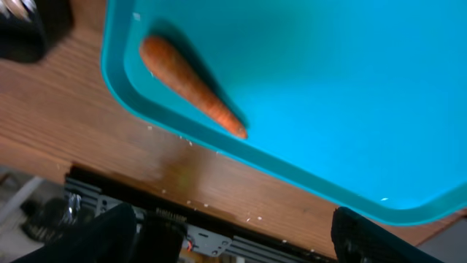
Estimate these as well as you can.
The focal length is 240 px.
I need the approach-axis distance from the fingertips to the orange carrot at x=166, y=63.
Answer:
about 4.7 inches
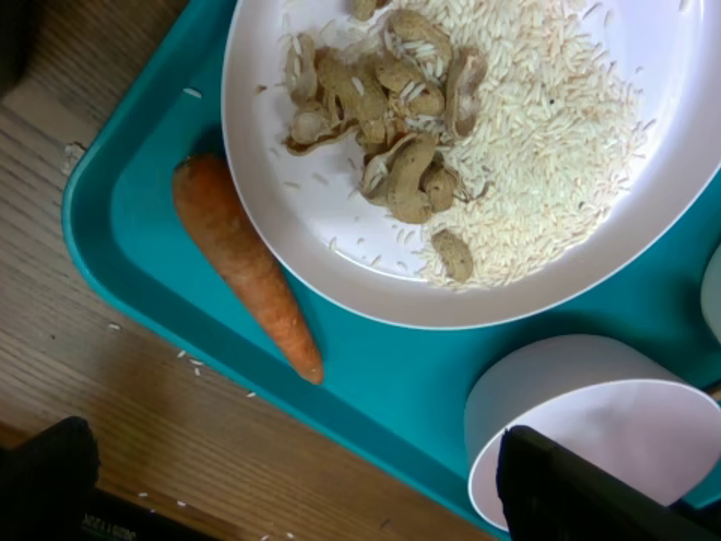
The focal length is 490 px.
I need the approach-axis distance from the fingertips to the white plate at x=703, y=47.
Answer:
about 4.7 inches
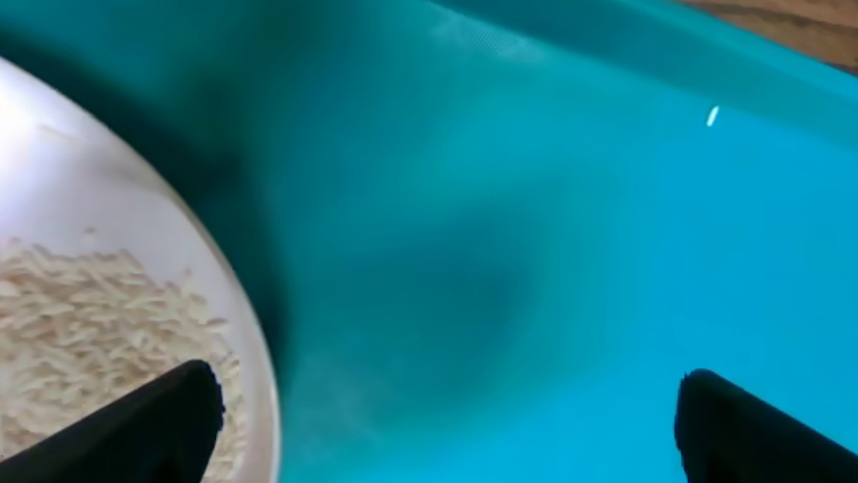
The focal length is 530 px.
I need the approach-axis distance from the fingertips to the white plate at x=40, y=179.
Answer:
about 1.4 inches
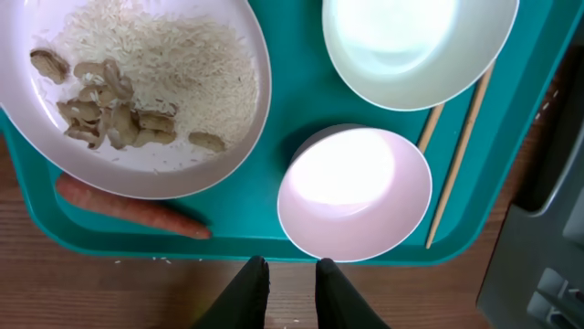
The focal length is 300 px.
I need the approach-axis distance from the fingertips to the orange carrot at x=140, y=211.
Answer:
about 5.1 inches
